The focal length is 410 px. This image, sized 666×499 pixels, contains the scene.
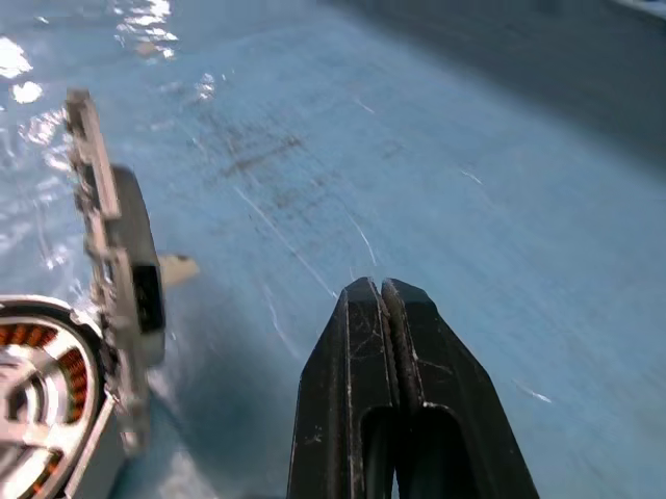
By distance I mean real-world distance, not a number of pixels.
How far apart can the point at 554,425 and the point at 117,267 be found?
168 millimetres

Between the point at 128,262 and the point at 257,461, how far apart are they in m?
0.100

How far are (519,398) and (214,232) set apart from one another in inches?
6.60

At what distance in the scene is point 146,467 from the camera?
15.1 cm

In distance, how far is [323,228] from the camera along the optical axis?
22.6 centimetres

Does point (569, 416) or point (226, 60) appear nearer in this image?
point (569, 416)

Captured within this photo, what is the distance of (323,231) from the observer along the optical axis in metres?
0.225

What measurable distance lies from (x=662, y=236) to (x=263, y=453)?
9.41 inches

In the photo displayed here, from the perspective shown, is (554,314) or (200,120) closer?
(554,314)

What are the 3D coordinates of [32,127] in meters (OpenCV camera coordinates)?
(-0.208, -0.088, 0.284)

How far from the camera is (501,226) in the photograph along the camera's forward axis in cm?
22.9

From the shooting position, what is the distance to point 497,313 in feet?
0.635

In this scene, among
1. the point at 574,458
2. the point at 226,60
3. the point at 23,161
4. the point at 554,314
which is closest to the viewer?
the point at 574,458

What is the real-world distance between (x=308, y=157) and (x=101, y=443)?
0.630 feet

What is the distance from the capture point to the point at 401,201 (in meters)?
0.241

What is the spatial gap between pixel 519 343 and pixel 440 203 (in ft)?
0.301

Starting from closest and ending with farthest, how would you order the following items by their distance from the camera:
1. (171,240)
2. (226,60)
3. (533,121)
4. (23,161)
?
(171,240)
(23,161)
(533,121)
(226,60)

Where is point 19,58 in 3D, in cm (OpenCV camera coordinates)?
(-26.6, -16.6, 34.8)

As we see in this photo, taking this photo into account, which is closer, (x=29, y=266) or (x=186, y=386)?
(x=186, y=386)

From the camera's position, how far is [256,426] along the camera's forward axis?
0.525ft

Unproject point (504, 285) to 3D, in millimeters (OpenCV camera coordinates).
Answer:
(88, 17, 204)

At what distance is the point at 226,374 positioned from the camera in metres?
0.173

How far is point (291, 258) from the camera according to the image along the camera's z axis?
0.213m
